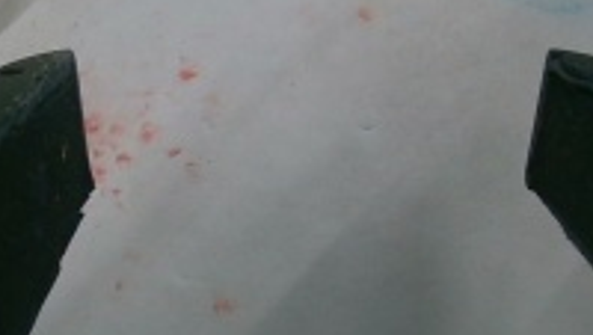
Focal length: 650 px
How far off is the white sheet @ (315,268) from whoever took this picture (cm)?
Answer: 13.3 cm
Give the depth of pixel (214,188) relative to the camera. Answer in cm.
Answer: 14.5 cm
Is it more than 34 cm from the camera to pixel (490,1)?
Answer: no
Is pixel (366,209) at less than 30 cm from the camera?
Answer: yes
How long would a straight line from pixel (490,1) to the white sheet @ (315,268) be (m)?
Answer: 0.073 m
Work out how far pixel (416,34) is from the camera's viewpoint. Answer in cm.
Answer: 14.9 cm
